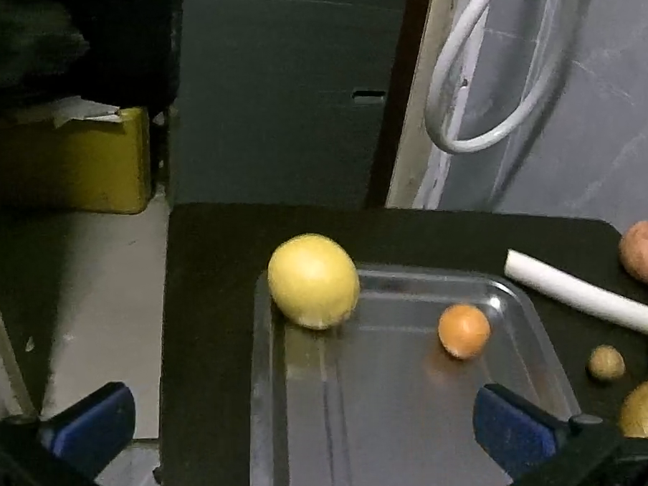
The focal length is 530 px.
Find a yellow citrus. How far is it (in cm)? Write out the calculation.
Position in the image: (314, 282)
Endpoints: (291, 238), (335, 326)
Apparent size = √((335 − 291)² + (326 − 238)²) = 98 px
Actual size ≈ 6.2 cm
Distance from the camera = focal length × actual size ÷ apparent size = 530 × 6.2 ÷ 98 = 33.5 cm
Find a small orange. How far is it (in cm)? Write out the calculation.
Position in the image: (464, 330)
Endpoints: (464, 304), (464, 360)
Apparent size = 360 − 304 = 56 px
Actual size ≈ 3.7 cm
Distance from the camera = focal length × actual size ÷ apparent size = 530 × 3.7 ÷ 56 = 35.0 cm
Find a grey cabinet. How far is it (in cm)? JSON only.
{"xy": [285, 85], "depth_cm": 104.6}
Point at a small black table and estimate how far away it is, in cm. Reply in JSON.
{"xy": [213, 336], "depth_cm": 33.6}
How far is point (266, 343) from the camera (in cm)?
31.5
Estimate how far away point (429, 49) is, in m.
0.695
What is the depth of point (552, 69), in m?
0.577
